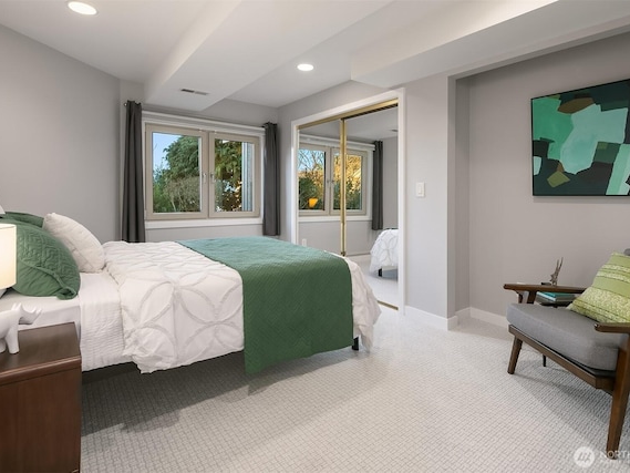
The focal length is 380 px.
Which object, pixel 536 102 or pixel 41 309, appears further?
pixel 536 102

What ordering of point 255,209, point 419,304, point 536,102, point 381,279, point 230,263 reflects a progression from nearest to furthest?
point 230,263 < point 536,102 < point 419,304 < point 381,279 < point 255,209

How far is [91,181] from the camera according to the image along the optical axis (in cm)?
396

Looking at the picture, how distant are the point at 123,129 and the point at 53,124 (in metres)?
0.82

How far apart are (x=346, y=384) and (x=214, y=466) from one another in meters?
0.96

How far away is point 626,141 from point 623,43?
674 mm

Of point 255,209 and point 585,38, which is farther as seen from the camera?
point 255,209

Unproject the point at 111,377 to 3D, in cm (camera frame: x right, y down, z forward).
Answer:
(-131, 90, 247)

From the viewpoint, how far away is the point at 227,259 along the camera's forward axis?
2.59 m

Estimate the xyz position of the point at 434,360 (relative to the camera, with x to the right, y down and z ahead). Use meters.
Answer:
(0.86, 0.89, 2.73)

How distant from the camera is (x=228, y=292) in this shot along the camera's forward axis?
2151mm

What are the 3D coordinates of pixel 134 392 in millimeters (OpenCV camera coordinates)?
(-1068, 924, 2278)

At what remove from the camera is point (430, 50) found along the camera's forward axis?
2688mm

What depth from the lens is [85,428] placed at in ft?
6.31

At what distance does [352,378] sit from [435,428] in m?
0.66

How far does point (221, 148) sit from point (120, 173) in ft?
4.38

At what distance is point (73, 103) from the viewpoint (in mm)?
3712

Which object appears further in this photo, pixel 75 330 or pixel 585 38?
pixel 585 38

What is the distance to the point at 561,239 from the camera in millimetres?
2976

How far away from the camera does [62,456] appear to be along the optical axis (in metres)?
1.27

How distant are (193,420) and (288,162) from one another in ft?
12.7

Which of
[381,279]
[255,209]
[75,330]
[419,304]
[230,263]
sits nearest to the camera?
[75,330]

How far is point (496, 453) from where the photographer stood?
1.72 m
